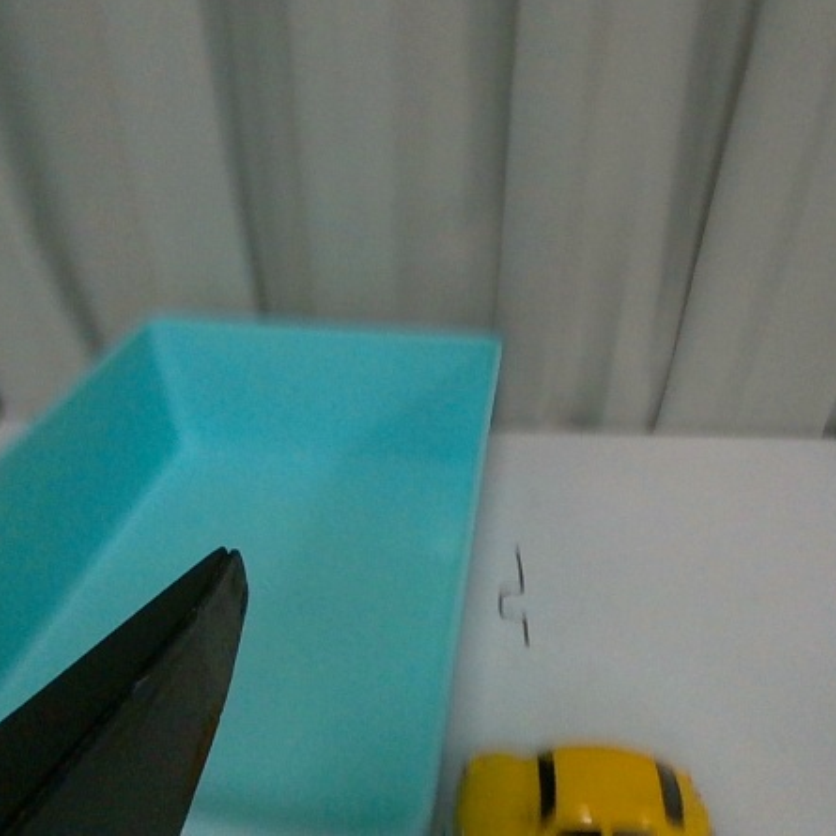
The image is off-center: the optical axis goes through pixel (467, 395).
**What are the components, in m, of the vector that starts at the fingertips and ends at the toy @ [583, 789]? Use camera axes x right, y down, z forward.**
(0.039, 0.139, 0.202)

